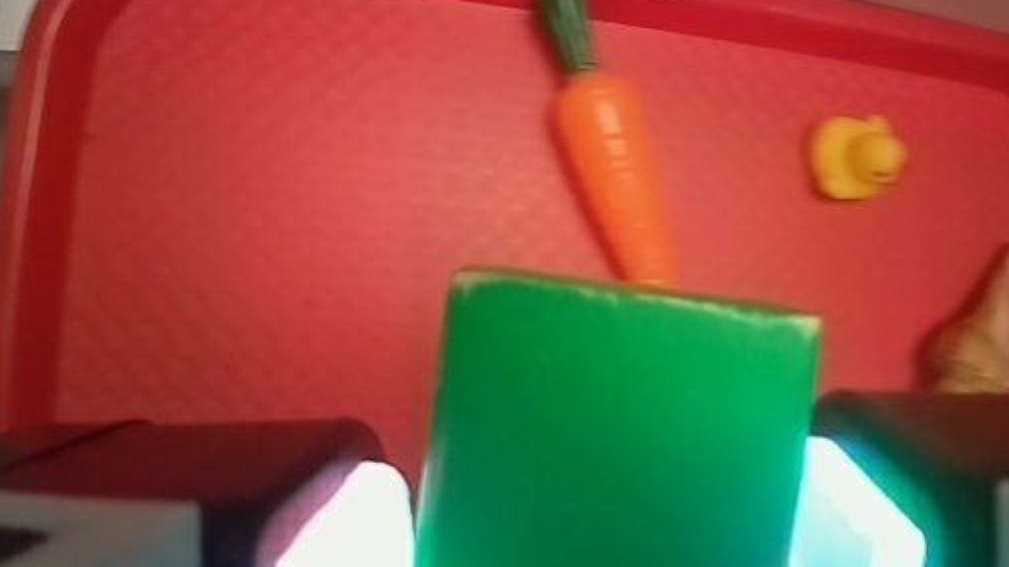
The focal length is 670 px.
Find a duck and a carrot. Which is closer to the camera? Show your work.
Duck: at (855, 159), depth ≈ 25.4 cm
Carrot: at (612, 155), depth ≈ 23.0 cm
Comparison: 23.0 < 25.4
Closer: carrot
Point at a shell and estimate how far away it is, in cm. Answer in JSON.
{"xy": [979, 330], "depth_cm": 25.9}
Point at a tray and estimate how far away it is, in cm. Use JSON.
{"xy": [77, 53], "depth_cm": 20.8}
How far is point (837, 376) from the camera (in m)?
0.263
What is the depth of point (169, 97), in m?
0.218
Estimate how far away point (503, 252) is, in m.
0.238
